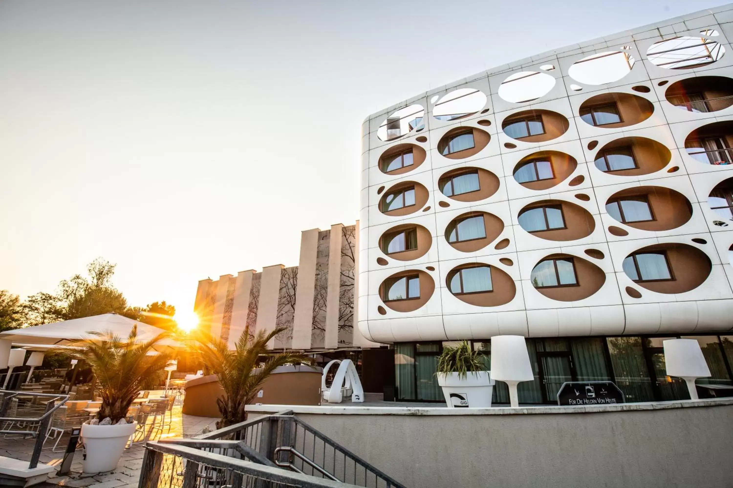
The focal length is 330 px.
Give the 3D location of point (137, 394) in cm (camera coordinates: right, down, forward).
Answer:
(-594, 390, 855)

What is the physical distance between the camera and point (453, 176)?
62.2 feet

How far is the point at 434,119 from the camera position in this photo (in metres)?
20.2

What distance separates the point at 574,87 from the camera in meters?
17.6

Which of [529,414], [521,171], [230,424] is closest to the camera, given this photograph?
[529,414]

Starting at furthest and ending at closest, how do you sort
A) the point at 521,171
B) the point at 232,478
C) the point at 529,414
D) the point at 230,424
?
the point at 521,171, the point at 230,424, the point at 529,414, the point at 232,478

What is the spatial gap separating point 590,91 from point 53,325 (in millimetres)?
25889

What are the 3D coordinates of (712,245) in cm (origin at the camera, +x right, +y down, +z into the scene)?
(1426, 7, 1360)

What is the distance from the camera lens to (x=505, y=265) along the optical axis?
621 inches

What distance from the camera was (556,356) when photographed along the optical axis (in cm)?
1486

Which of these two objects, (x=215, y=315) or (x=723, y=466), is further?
(x=215, y=315)

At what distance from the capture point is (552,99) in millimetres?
17734

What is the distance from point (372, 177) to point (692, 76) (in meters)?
16.6

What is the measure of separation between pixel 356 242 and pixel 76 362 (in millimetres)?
19149

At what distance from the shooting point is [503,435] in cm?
629

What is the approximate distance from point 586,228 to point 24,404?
77.1ft

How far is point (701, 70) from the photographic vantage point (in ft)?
52.2

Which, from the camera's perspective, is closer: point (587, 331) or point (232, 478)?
point (232, 478)

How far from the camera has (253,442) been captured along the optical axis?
6.04 m

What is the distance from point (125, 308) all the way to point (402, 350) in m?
37.1

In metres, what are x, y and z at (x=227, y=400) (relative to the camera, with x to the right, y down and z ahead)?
(-3.60, 4.05, 8.55)

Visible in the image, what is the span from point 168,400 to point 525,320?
50.8 feet

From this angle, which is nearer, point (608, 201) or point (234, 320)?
point (608, 201)
